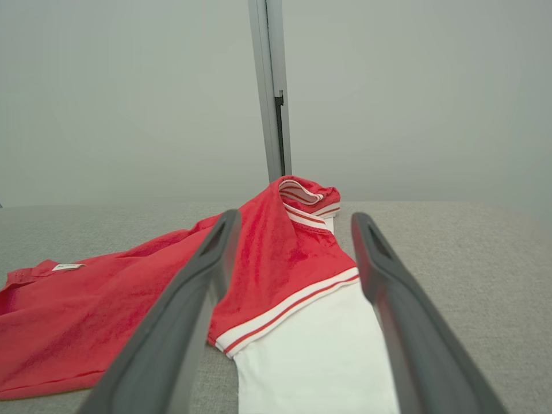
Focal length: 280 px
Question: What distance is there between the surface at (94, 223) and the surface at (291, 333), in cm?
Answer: 39.2 centimeters

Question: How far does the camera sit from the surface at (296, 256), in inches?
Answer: 12.6 inches

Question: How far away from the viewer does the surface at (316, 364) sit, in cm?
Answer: 21.8 centimeters

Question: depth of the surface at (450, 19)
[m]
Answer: 0.511 meters

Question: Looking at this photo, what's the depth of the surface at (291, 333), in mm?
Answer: 242 millimeters

